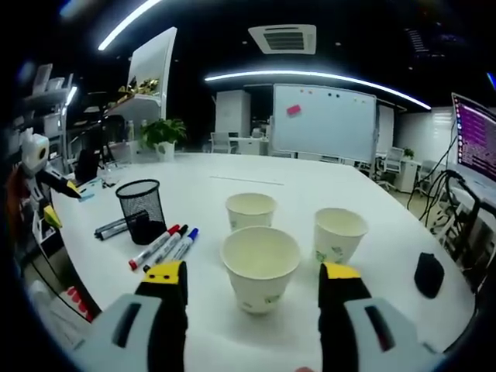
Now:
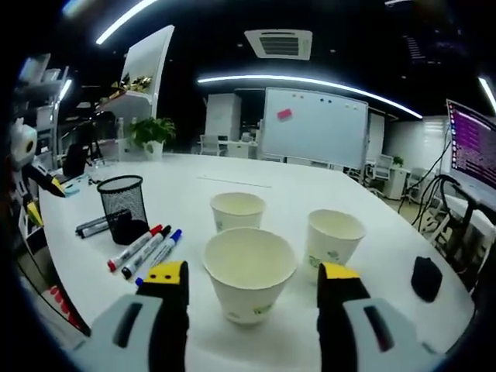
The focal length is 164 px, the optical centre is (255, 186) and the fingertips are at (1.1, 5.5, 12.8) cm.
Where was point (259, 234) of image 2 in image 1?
[270, 232]
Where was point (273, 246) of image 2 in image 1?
[282, 242]
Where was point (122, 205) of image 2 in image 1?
[139, 207]
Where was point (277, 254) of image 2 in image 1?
[284, 250]
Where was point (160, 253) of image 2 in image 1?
[178, 251]
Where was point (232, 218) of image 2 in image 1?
[245, 218]
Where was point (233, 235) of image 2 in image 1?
[246, 233]
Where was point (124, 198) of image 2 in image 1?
[141, 201]
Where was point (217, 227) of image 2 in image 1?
[231, 226]
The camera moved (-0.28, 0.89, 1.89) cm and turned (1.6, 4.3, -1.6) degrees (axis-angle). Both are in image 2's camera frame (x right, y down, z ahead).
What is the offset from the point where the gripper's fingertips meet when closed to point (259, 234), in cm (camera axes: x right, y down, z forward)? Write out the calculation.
In image 1: (270, 232)
Lens distortion: small
Without the rotation = (270, 232) rotated by (-1.6, -4.3, 1.6) degrees = (256, 237)
Parallax in x = 256 - 259 = -3 px, too small to triangulate
Estimated depth ≈ 15.0 cm
Right of the camera = (x - centre x) * depth / focal length = (259 - 255) * 15.0 / 164 = 0.4 cm
Down from the camera = (y - centre y) * depth / focal length = (234 - 186) * 15.0 / 164 = 4.4 cm
From the fingertips = (right, down, depth) - fingertips = (0.4, 4.4, 15.0) - (1.1, 5.5, 12.8) = (-0.7, -1.1, 2.2) cm
Between the fingers? no
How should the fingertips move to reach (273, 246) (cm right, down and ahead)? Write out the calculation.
In image 1: (282, 242)
Lens distortion: small
Without the rotation = (282, 242) rotated by (-1.6, -4.3, 1.6) degrees = (268, 247)
Parallax in x = 268 - 273 = -5 px, too small to triangulate
Estimated depth ≈ 14.4 cm
Right of the camera ≈ 1.7 cm
Down from the camera ≈ 5.5 cm
From the fingertips = (right, down, depth) - fingertips = (1.7, 5.5, 14.4) - (1.1, 5.5, 12.8) = (0.6, 0.0, 1.6) cm
Between the fingers? no
